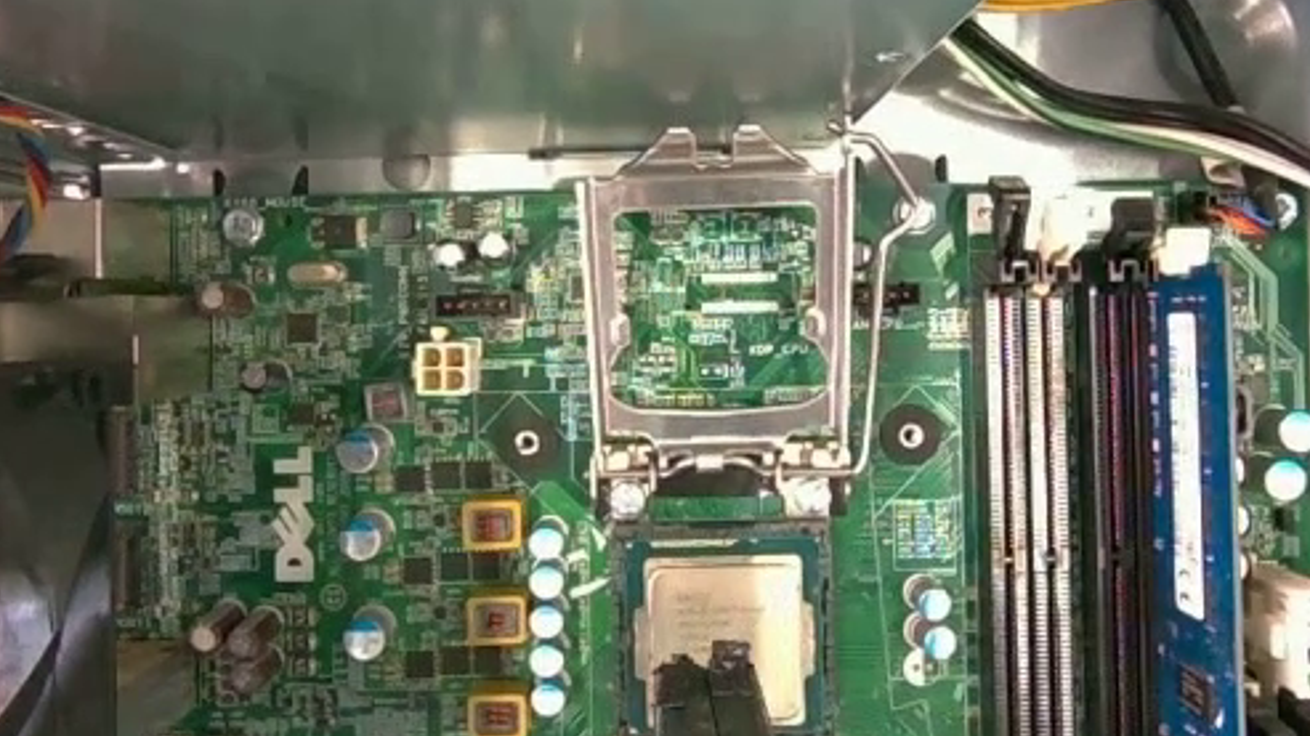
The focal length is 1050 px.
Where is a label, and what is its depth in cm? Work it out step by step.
Location: (1183, 322)
Opposite edges: (1181, 312), (1190, 617)
Size in pixels = √((1190 - 1181)² + (617 - 312)²) = 305 px
Physical size ≈ 5.4 cm
Distance = focal length × physical size / size in pixels = 1050 × 5.4 / 305 = 18.6 cm
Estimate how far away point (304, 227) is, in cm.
20.9
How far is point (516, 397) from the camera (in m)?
0.208
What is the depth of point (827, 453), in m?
0.202
